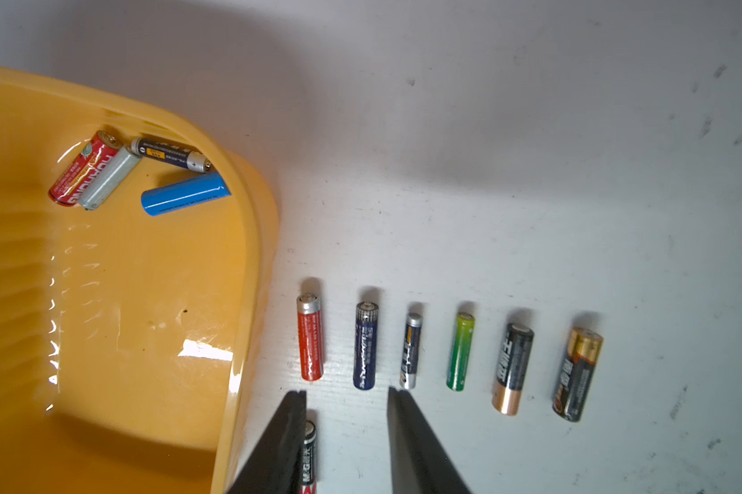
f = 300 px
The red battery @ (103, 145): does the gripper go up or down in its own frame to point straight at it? up
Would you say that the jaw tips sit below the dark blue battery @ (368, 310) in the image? yes
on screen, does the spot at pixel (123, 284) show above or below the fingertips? above
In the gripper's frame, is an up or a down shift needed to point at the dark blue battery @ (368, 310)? down
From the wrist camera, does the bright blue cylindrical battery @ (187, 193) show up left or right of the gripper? left
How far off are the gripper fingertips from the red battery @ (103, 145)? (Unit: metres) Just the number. 0.176
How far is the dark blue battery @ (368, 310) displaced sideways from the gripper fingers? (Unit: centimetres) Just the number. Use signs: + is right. 1.4
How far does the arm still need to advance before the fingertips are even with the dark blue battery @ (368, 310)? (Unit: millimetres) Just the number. 72
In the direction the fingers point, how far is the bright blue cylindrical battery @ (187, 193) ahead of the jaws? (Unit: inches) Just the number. 3.7
